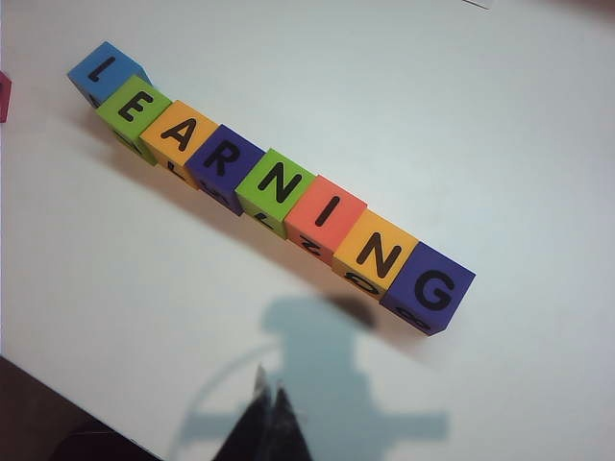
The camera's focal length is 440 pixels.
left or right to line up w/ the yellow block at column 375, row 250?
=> right
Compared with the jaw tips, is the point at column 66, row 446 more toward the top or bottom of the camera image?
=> bottom
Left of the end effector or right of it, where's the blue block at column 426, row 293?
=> right
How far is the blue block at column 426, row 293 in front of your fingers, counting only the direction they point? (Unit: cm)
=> roughly 20.0 cm
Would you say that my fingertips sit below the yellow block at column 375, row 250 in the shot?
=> yes
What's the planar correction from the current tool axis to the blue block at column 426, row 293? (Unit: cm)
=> 9.2 cm to the right; 13.6 cm down
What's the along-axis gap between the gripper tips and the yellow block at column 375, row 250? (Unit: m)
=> roughly 0.228 m
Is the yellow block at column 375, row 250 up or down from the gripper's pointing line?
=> down
